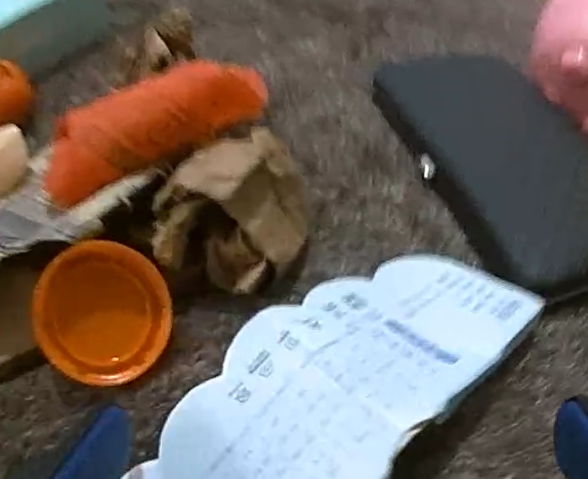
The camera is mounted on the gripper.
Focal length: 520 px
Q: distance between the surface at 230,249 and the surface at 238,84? 5.5 cm
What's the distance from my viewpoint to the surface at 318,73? 26.9 cm
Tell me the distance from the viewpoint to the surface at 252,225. 15.7 cm
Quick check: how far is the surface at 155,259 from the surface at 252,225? 3.3 cm
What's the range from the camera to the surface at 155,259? 16.0 cm
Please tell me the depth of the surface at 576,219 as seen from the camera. 17.2 cm
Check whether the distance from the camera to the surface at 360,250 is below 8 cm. nope
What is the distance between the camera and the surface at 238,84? 16.8 cm
